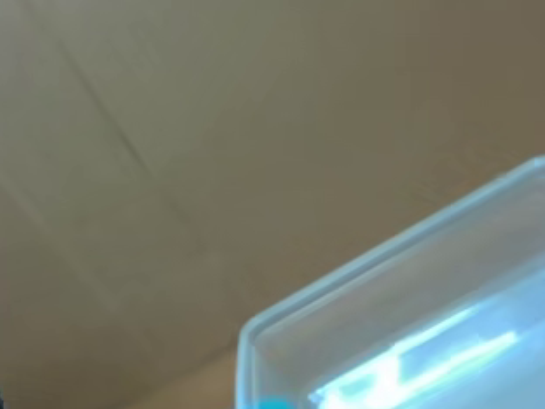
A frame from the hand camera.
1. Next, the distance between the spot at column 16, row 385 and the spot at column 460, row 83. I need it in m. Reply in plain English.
roughly 0.675 meters
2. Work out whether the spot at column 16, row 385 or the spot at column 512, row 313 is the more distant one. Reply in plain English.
The spot at column 16, row 385 is further away.
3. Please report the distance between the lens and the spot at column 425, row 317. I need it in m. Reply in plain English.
About 0.537 meters from the camera.
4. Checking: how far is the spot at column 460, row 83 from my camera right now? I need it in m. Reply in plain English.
Its depth is about 0.625 meters.
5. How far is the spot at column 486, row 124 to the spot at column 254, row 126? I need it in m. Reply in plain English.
Roughly 0.264 meters in a straight line.
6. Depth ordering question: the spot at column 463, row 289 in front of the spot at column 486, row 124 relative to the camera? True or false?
True.
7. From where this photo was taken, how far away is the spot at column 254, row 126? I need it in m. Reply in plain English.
0.637 meters.
